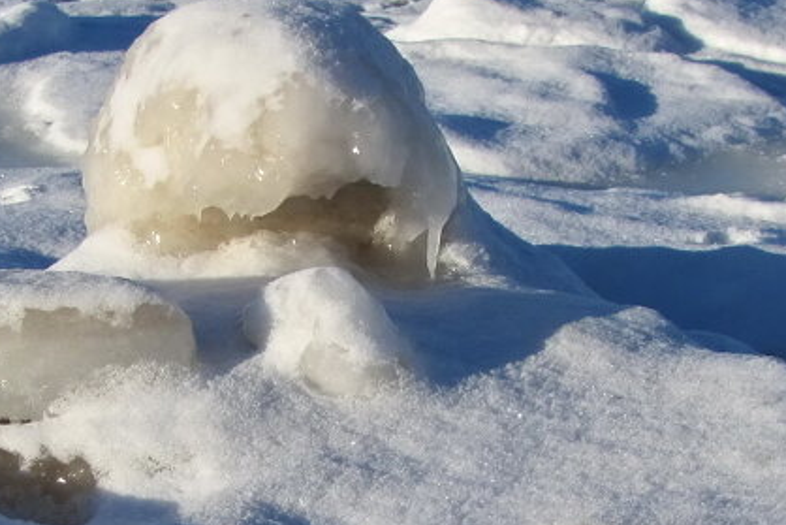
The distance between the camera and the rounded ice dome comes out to 1.91 metres.
